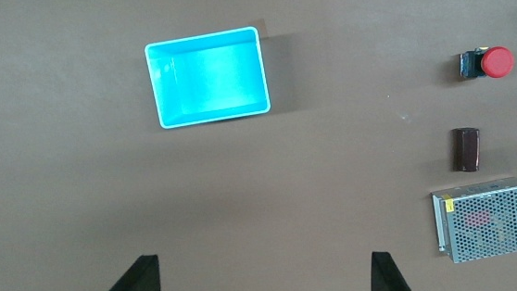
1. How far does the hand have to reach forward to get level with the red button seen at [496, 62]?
~28.9 cm.
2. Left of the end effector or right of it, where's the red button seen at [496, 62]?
Right.
